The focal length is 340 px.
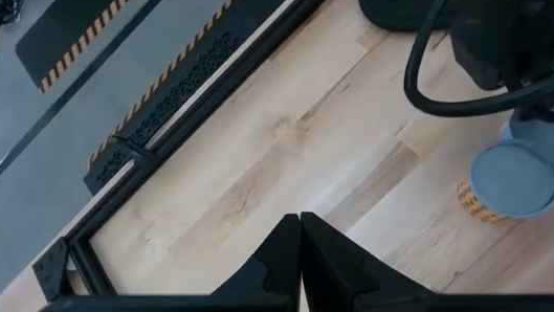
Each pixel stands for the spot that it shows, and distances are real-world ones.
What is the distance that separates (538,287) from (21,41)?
2816 millimetres

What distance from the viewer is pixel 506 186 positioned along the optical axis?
0.909 feet

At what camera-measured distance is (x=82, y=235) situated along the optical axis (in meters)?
0.448

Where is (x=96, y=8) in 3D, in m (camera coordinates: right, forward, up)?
(-1.075, 2.004, 0.877)

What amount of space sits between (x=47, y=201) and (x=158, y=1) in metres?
1.235

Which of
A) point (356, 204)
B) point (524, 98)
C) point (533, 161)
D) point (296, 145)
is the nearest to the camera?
point (524, 98)

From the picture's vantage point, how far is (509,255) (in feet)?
1.013

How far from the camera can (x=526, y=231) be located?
31.0 cm

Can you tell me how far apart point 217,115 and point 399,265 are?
282 millimetres

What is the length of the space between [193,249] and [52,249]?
21.1 centimetres

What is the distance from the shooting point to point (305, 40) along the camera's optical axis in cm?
43.9

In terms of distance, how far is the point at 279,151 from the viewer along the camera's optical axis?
1.340 ft

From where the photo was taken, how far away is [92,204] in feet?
1.496

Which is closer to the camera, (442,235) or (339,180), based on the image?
(442,235)

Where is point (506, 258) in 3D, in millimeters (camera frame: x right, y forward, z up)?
(208, 309, -93)

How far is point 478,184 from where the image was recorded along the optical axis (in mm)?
283

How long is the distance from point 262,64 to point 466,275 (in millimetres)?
332

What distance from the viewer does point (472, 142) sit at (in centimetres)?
34.5

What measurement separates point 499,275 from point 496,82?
0.182 meters

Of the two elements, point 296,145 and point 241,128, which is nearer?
point 296,145

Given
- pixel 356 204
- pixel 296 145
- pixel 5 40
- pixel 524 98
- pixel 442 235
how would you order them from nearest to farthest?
1. pixel 524 98
2. pixel 442 235
3. pixel 356 204
4. pixel 296 145
5. pixel 5 40

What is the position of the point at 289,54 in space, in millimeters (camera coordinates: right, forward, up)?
(16, 440, 129)

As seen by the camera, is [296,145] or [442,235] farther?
[296,145]
